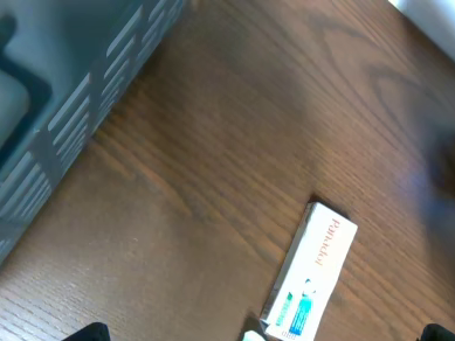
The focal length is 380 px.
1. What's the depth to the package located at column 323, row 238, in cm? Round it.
36
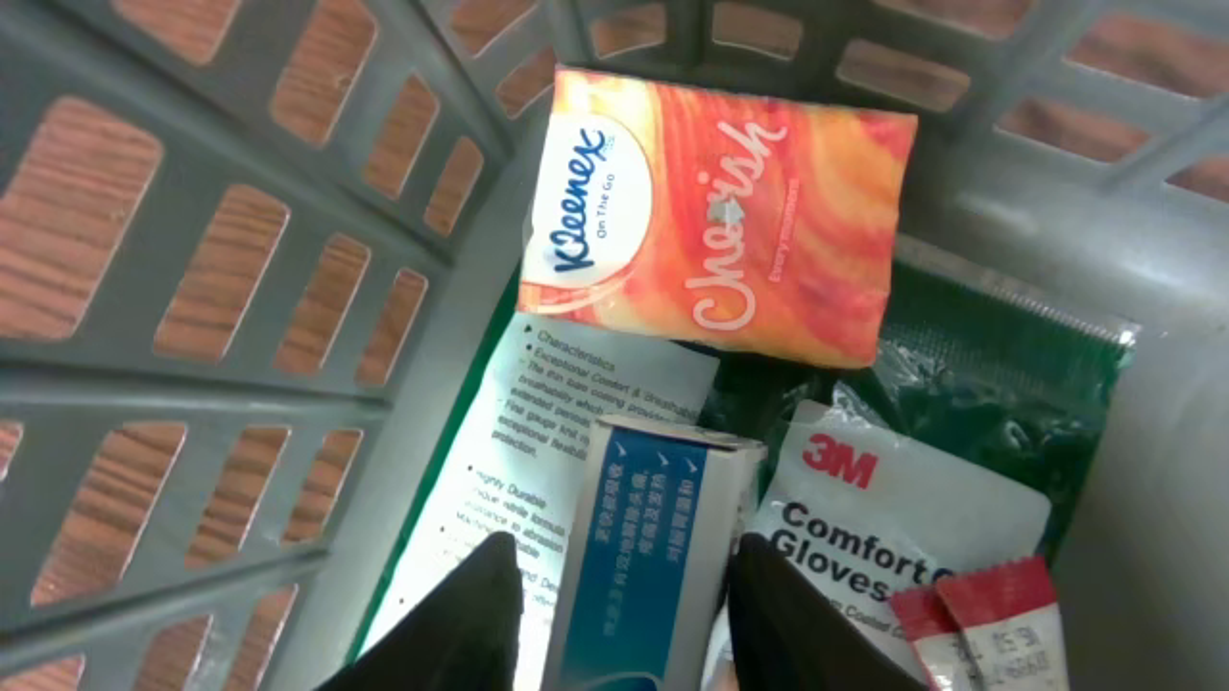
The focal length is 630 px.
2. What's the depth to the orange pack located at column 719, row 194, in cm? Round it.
12
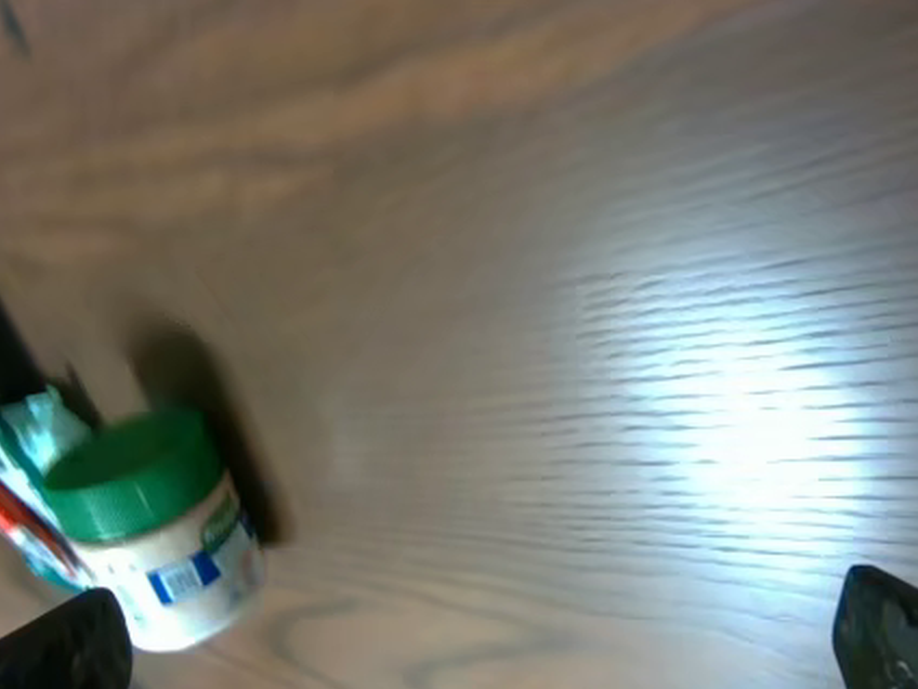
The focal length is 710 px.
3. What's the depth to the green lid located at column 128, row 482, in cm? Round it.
26
